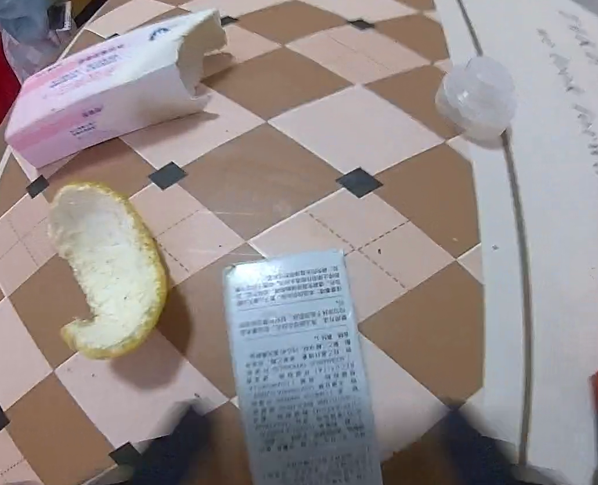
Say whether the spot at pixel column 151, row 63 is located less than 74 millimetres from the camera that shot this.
nope

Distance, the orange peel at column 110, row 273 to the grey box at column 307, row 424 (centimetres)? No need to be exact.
About 9 centimetres apart.

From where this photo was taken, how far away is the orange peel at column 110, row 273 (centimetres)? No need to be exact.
Roughly 12 centimetres.

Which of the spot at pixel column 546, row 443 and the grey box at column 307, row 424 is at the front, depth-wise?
That's the grey box at column 307, row 424.

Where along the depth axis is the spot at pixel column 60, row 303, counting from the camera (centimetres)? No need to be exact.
It's roughly 13 centimetres from the lens.

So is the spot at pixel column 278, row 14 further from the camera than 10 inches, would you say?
nope

